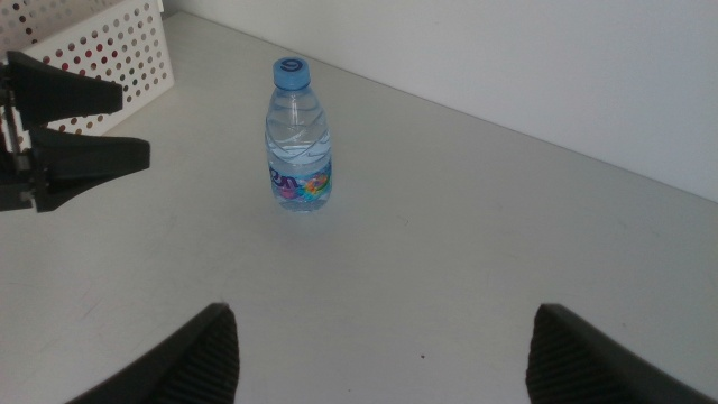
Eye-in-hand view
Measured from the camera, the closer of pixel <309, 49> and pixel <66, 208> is pixel <66, 208>.
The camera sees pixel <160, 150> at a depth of 63.3 cm.
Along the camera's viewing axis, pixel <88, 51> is 57.8 cm out.
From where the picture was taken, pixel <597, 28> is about 52.6 cm away.
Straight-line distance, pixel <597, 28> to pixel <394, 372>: 39.9 cm.
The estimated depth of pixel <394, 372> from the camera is 43.4 cm.
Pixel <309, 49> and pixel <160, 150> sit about 28.1 cm from each other.
